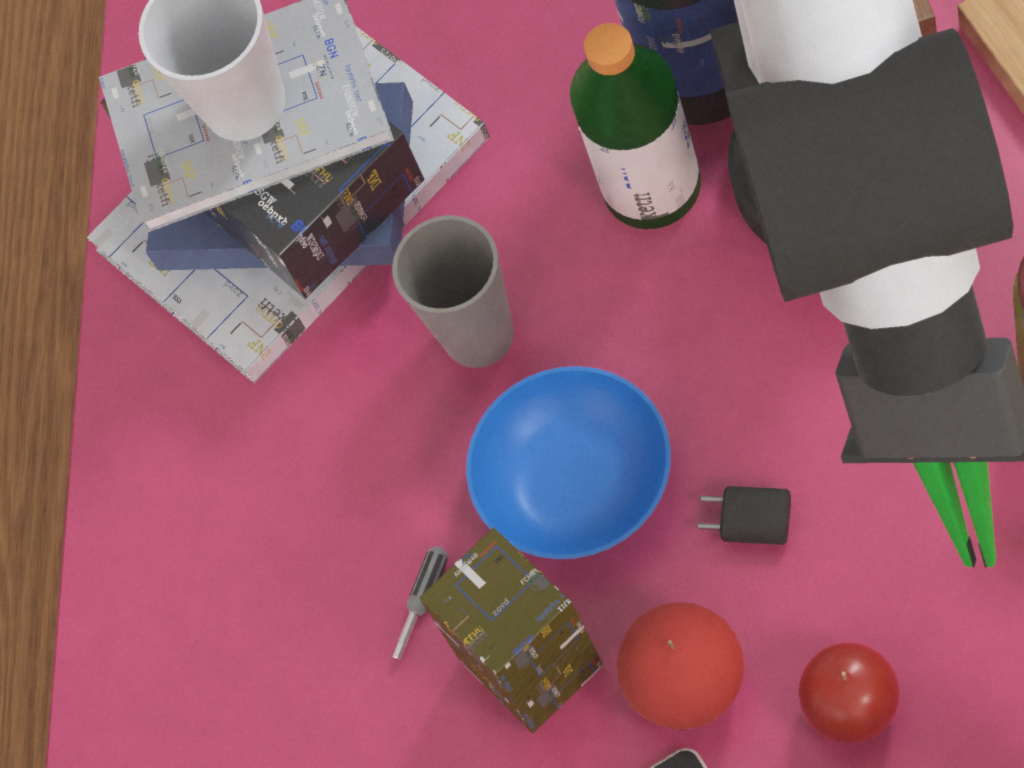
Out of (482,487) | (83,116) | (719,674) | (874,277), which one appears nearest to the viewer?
(874,277)

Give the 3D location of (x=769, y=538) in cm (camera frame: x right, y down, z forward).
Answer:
(16.4, 9.8, 187.4)

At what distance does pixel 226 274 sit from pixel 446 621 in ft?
1.190

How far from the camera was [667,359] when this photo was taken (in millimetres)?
1954

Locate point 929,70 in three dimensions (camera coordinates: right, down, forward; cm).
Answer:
(19.8, -14.8, 139.2)

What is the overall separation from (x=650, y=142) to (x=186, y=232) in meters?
0.334

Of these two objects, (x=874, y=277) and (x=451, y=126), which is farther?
(x=451, y=126)

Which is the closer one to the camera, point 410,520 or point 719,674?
point 719,674

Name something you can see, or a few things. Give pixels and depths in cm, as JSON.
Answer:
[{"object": "charger", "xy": [752, 515], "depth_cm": 187.6}, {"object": "screwdriver", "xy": [421, 582], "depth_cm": 190.8}]

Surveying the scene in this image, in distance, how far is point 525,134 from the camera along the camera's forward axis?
80.39 inches

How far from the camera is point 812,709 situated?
179.3cm

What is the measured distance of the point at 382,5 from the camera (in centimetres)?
210.6

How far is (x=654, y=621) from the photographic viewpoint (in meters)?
1.810

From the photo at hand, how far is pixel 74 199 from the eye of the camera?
9.424 feet

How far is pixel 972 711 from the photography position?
1.820 metres

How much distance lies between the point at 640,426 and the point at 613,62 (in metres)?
0.246

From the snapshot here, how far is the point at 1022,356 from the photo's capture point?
1834 millimetres

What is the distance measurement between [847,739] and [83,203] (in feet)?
4.271
